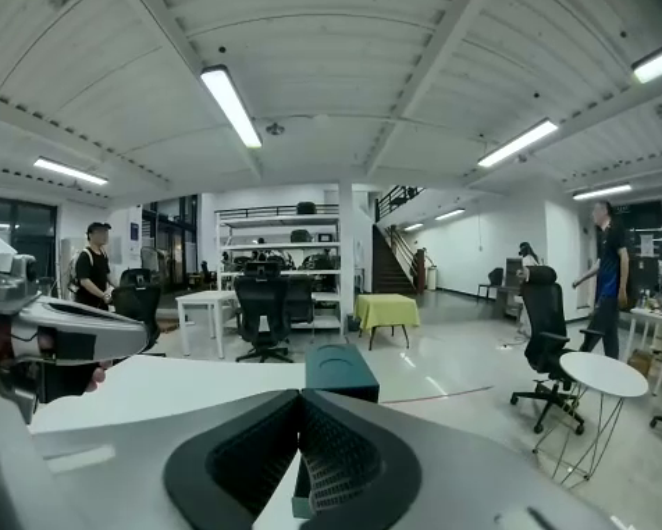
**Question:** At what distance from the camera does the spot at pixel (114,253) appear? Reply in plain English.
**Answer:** The spot at pixel (114,253) has a depth from the camera of 324.2 centimeters.

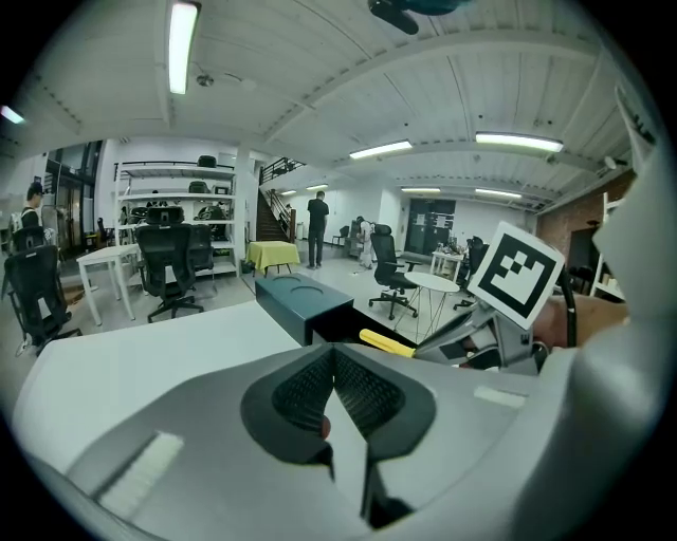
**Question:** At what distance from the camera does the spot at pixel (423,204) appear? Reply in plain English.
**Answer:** The spot at pixel (423,204) has a depth from the camera of 528.6 centimeters.

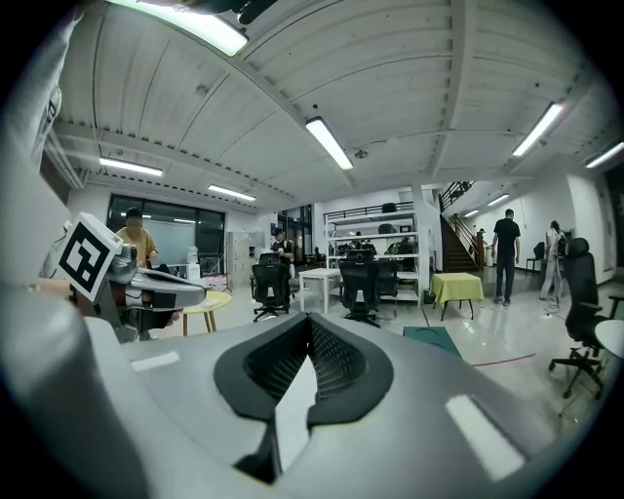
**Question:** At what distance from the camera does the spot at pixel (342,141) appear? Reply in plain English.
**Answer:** The spot at pixel (342,141) has a depth from the camera of 209.0 centimeters.

